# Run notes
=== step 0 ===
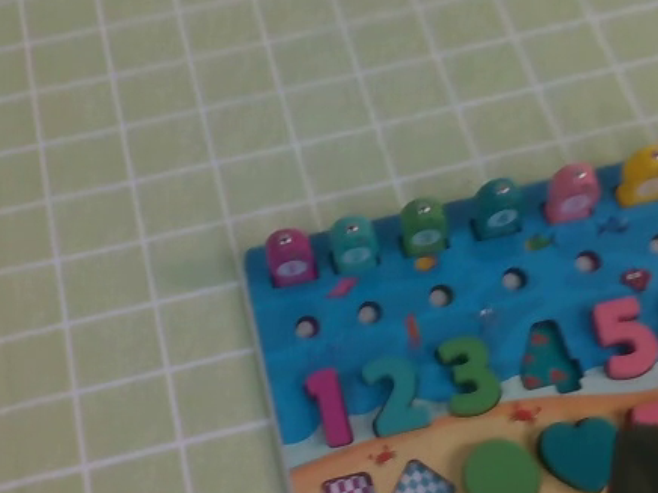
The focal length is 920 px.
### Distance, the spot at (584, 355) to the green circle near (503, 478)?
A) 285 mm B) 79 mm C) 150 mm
B)

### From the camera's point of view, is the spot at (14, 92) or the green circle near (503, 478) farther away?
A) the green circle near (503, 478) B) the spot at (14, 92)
B)

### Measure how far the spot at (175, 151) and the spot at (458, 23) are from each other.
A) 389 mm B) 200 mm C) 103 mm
B)

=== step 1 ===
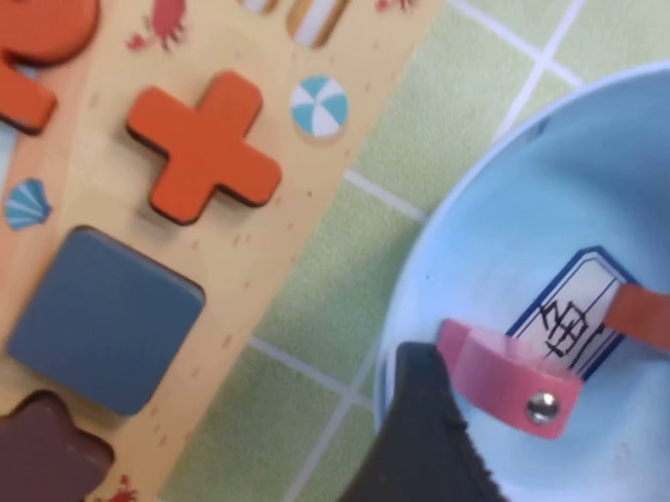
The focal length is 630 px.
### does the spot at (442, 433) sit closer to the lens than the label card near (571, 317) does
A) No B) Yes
B)

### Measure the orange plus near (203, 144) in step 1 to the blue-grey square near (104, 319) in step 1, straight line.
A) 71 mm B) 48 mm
B)

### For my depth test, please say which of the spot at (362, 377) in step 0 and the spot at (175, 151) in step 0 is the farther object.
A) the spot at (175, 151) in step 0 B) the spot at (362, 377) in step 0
A)

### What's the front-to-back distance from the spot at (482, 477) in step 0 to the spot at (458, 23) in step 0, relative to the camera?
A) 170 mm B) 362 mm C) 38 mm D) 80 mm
A)

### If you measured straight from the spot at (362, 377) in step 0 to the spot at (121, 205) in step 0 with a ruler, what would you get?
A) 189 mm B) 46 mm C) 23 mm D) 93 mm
A)

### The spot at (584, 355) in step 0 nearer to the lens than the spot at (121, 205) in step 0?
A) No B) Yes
B)

